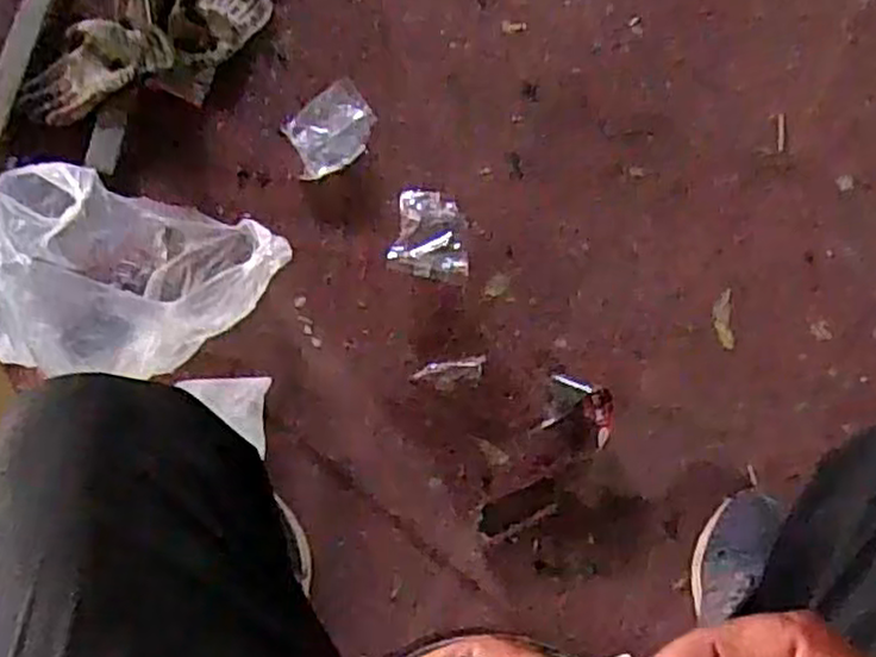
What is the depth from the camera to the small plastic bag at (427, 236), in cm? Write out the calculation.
Opposite edges: (427, 190), (427, 278)
Real size across the view ~ 10.4 cm
Size in the image = 278 - 190 = 88 px
Focal length ~ 830 px
Depth = focal length * real size / size in the image = 830 * 10.4 / 88 = 98.1 cm
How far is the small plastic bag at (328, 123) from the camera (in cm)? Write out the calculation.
Opposite edges: (300, 175), (376, 117)
Real size across the view ~ 11.7 cm
Size in the image = sqrt((376 - 300)**2 + (175 - 117)**2) = 96 px
Depth = focal length * real size / size in the image = 830 * 11.7 / 96 = 101.2 cm
